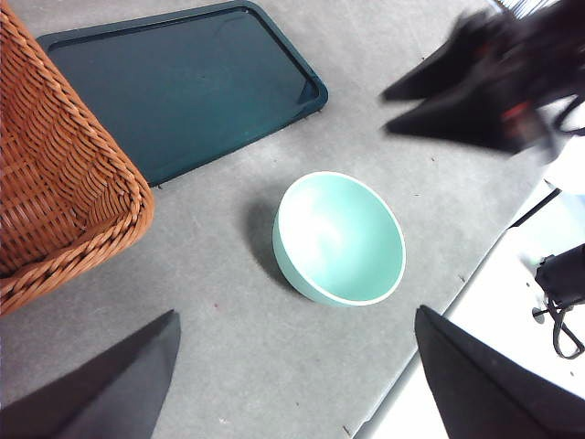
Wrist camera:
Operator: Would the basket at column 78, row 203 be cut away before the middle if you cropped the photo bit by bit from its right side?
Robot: no
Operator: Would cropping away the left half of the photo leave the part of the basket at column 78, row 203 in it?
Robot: no
